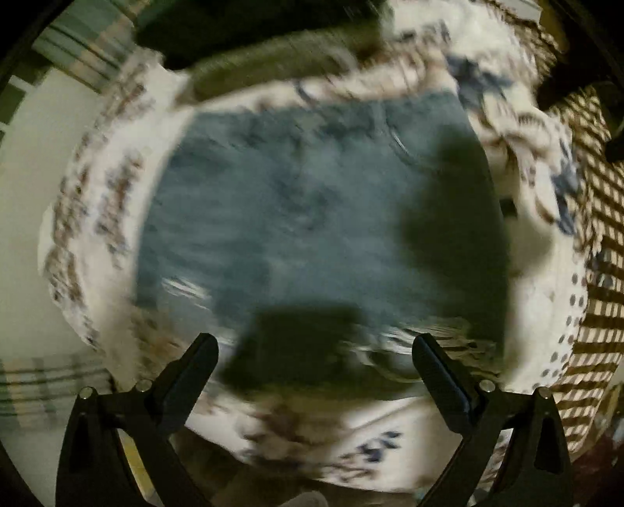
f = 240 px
Pick the nearer of the surface at column 110, row 277 and the surface at column 321, row 284. The surface at column 321, row 284
Need depth of the surface at column 449, row 131 from the camera. I need it in inches. 7.9 in
Compare the depth of the surface at column 353, row 217 and the surface at column 437, row 230; which is closer to the camera? The surface at column 437, row 230
From the viewpoint of this shot, is the surface at column 286, row 239 under 5.8 in away? Answer yes or no. No
